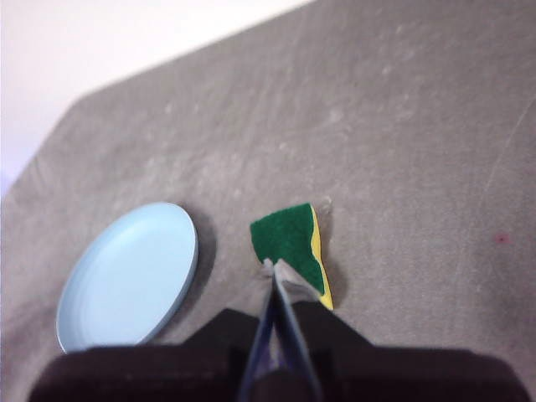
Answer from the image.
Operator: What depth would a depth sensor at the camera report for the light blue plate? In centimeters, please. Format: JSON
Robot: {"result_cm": 46.4}
